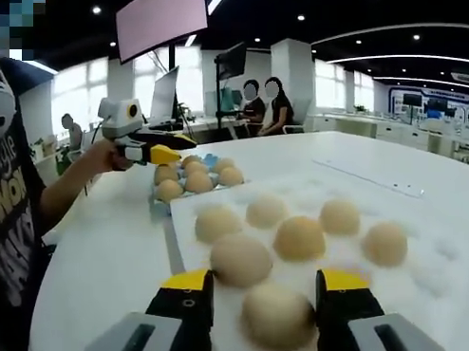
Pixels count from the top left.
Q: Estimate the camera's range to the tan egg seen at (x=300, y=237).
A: I'd say 0.146 m.
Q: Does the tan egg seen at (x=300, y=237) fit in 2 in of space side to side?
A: yes
